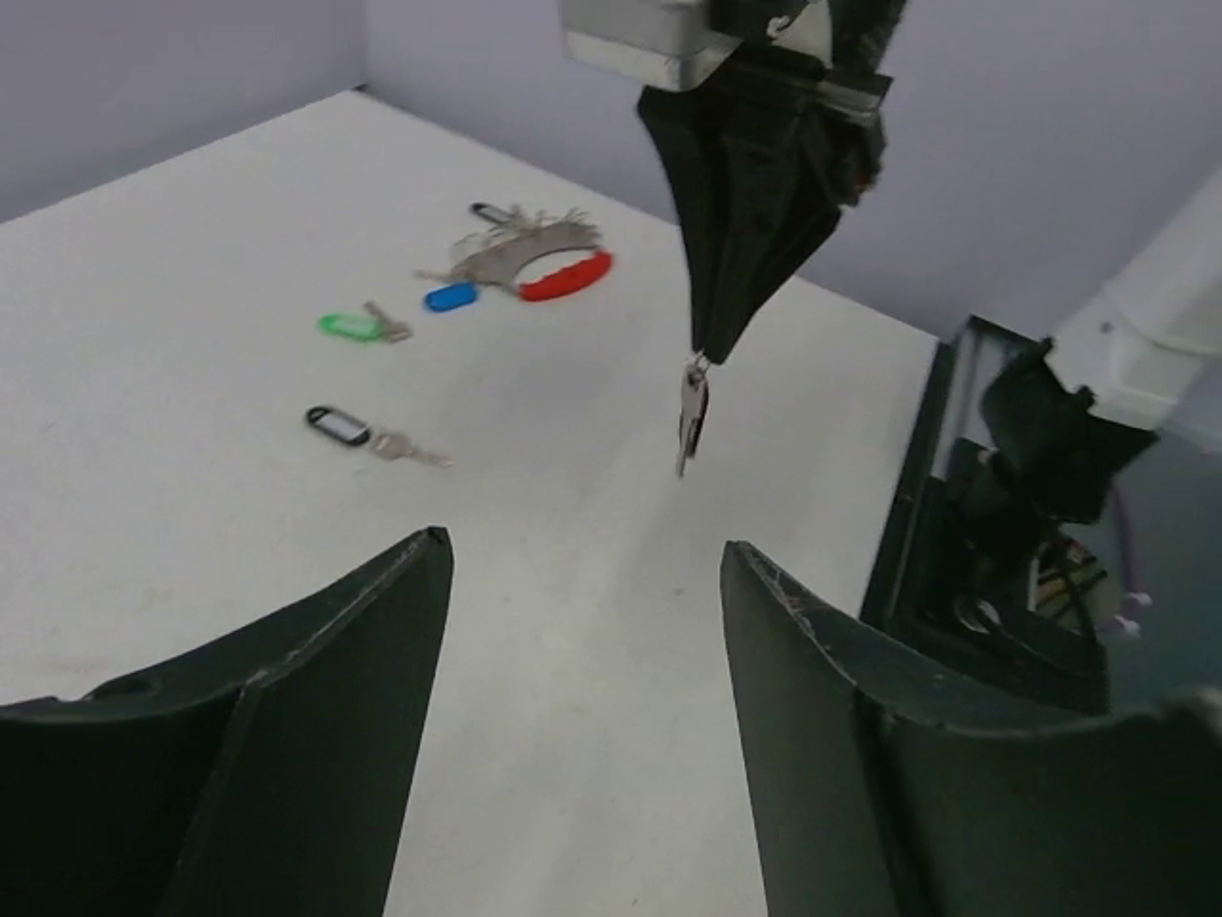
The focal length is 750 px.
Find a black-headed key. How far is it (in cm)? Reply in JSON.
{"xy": [342, 423], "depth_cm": 49.9}
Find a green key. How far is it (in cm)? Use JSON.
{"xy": [354, 325], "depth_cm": 56.9}
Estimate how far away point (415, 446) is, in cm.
50.2
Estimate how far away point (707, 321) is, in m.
0.31
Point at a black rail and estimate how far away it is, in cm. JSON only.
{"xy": [921, 461], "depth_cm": 59.4}
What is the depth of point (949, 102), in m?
0.65
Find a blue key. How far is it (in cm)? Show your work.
Pixel: (449, 297)
Edge pixels: (424, 306), (479, 288)
Size in the image = √((479 − 424)² + (306 − 288)²) = 58 px
True size ≈ 5.0 cm
Distance = focal length × true size ÷ size in the image = 750 × 5.0 ÷ 58 = 64.7 cm
